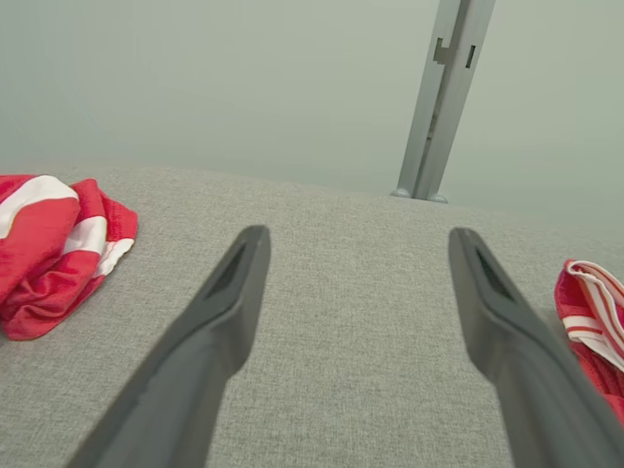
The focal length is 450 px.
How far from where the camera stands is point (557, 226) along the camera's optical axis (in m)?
0.454

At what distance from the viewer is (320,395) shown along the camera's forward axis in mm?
238

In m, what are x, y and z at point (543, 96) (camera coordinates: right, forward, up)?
(0.380, 0.695, 0.225)

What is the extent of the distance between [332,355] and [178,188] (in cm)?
24.4

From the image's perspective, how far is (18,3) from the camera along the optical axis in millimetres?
664

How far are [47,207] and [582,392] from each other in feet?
1.059

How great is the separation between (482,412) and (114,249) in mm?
256

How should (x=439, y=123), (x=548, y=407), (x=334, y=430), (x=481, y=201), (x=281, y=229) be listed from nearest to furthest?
(x=548, y=407), (x=334, y=430), (x=281, y=229), (x=439, y=123), (x=481, y=201)

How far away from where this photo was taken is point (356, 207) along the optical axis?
0.435 m

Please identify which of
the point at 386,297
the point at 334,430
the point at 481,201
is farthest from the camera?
the point at 481,201

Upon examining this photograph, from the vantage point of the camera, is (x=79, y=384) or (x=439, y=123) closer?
(x=79, y=384)

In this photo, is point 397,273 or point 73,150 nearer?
point 397,273

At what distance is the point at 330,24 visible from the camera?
2.162 ft

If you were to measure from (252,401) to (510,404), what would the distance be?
181mm

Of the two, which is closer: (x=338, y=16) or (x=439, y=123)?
(x=338, y=16)

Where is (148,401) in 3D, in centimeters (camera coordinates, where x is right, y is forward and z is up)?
(-2.4, 6.7, -2.4)

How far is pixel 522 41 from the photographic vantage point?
65.5cm

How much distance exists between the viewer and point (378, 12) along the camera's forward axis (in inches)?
25.50

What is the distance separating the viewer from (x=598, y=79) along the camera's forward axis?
0.676 metres

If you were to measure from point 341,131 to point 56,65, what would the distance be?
464 millimetres

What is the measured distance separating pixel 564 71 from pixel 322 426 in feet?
2.292

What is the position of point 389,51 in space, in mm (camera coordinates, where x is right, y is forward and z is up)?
(121, 675, 285)

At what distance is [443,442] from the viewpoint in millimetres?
221
